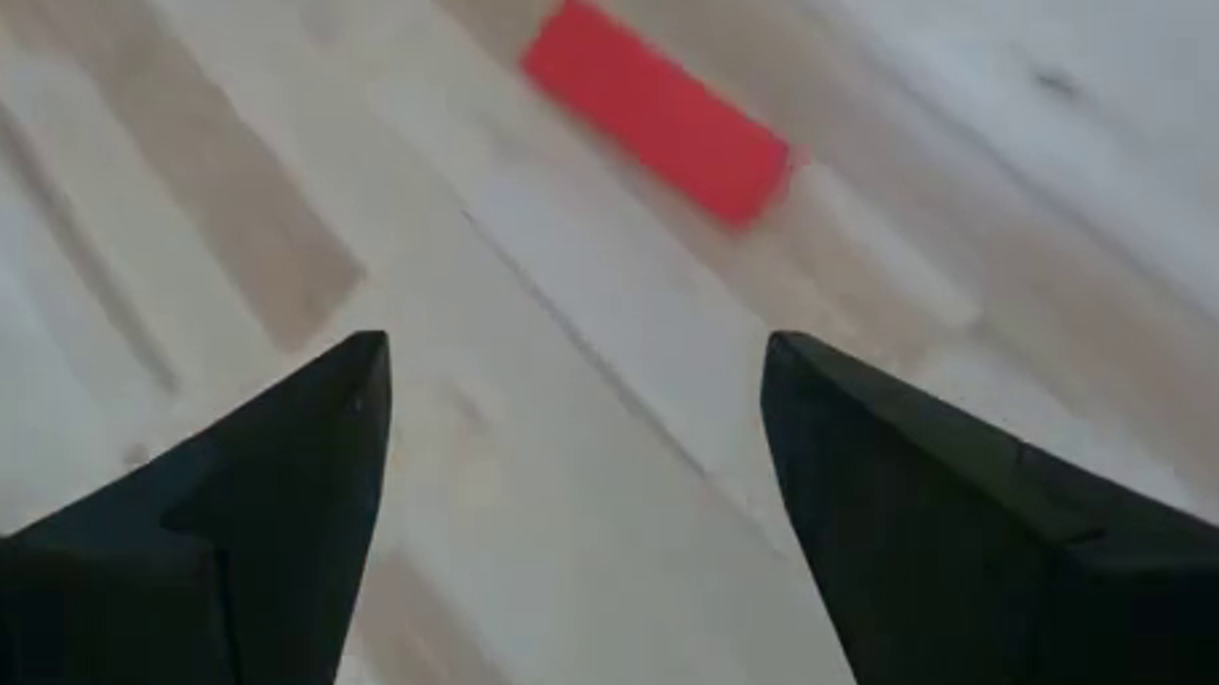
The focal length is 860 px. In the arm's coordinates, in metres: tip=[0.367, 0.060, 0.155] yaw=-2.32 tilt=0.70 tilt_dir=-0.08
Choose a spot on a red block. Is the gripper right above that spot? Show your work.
Red block: pixel (718, 155)
Going straight down, the gripper lands at: (791, 374)
Error right in the picture ≈ -0.016 m
Error up in the picture ≈ 0.064 m
Picture right, in the arm's axes = (cos(yaw), sin(yaw)) = (cos(-2.32), sin(-2.32)) = (-0.681, -0.732)
Picture up, in the arm's axes = (-sin(yaw), cos(yaw)) = (0.732, -0.681)
Move = error right × picture right + error up × picture up = -0.016 × (-0.681, -0.732) + 0.064 × (0.732, -0.681) = (0.058, -0.032) m
Goal = tip + move = (0.367, 0.060) + (0.058, -0.032) = (0.425, 0.028) m
Length of the move = √(0.058² + (-0.032)²) = 0.066 m
Lined up (within 0.02 m)? 0.066 ≥ 0.02, so no
